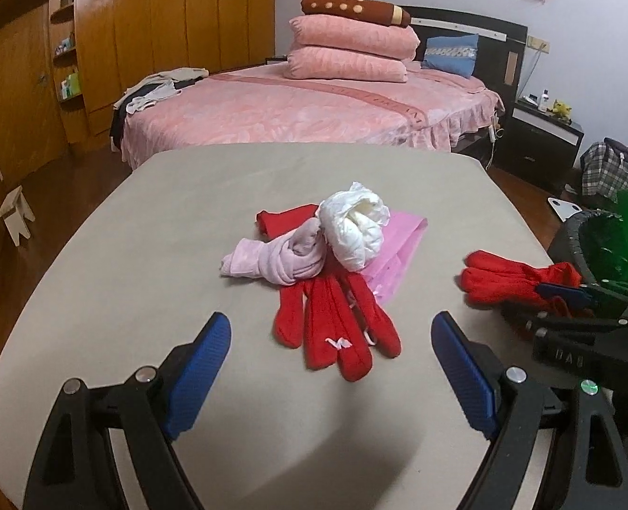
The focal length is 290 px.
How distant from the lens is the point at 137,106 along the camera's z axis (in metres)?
1.038

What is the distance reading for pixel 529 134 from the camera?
1.277 metres

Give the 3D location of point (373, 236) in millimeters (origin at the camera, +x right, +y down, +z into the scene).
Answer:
(41, -13, 196)

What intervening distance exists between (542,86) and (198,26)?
3196 mm

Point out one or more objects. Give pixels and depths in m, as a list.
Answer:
- pink bed (320, 107): 0.805 m
- wooden wardrobe (165, 27): 1.913 m
- beige table (132, 263): 0.247 m
- dark nightstand (546, 140): 1.202 m
- pink plastic bag (400, 253): 0.224 m
- light pink cloth (278, 260): 0.211 m

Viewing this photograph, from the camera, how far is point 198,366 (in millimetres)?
85

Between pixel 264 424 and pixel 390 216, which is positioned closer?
pixel 264 424

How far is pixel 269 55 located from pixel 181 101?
264.7cm

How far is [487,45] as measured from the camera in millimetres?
1347

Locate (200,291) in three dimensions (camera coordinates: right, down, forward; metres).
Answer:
(-0.092, 0.030, 0.223)

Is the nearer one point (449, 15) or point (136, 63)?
point (449, 15)

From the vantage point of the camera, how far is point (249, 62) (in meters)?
2.832

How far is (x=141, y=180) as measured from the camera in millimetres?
377

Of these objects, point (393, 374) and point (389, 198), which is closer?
point (393, 374)

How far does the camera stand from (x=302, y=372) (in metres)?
0.172

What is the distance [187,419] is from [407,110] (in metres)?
1.004

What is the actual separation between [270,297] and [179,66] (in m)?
3.186

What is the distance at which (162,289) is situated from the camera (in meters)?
0.223
